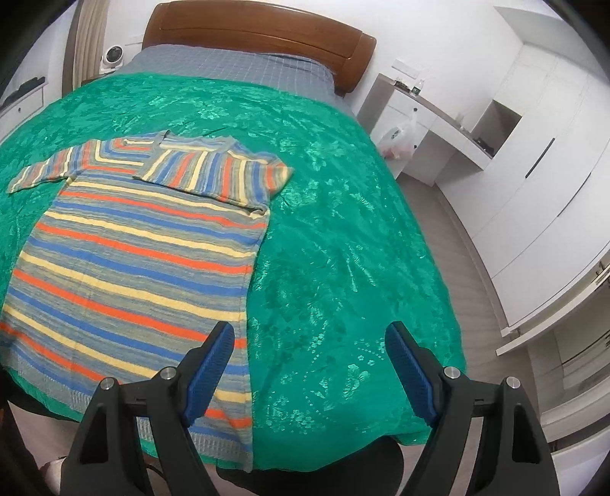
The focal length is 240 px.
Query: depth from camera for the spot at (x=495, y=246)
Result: Looks like 1491 mm.
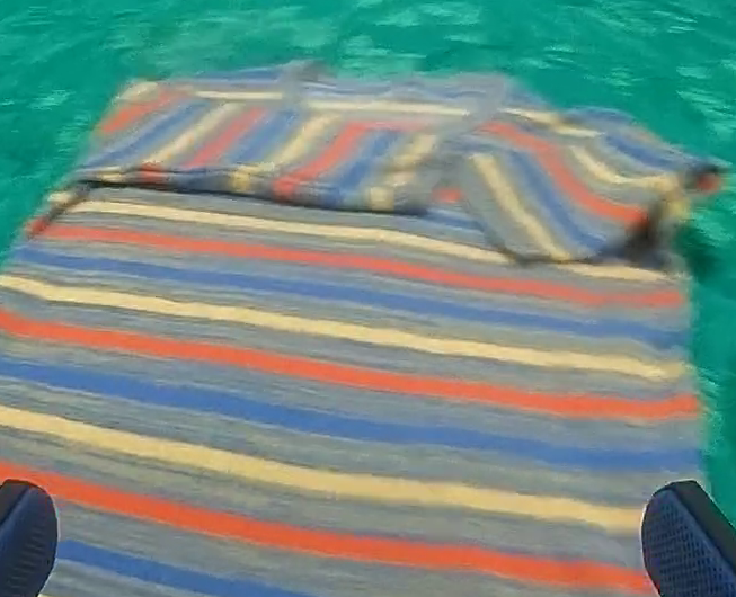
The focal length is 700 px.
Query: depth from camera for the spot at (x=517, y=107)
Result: Looks like 521 mm.
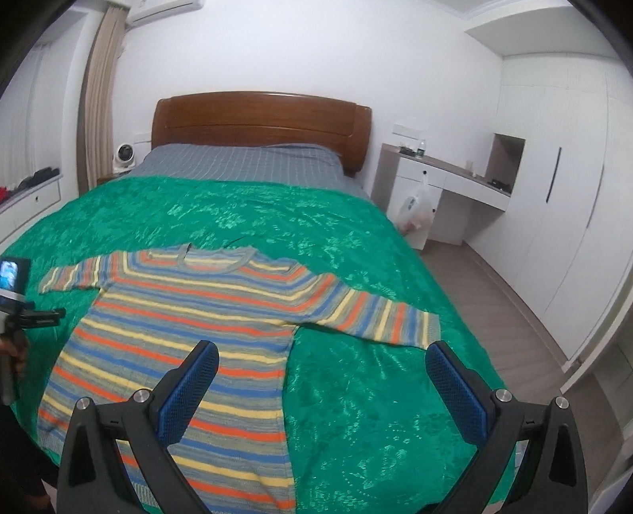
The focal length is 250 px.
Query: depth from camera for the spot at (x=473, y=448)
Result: Looks like 196 mm.
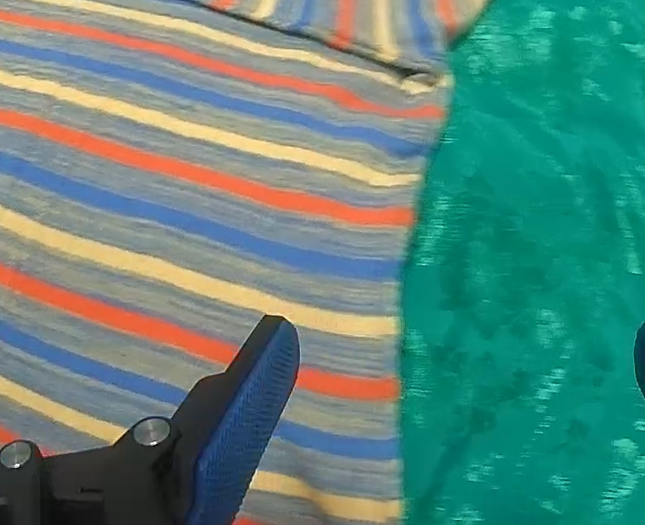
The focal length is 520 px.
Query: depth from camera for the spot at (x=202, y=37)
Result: Looks like 312 mm.
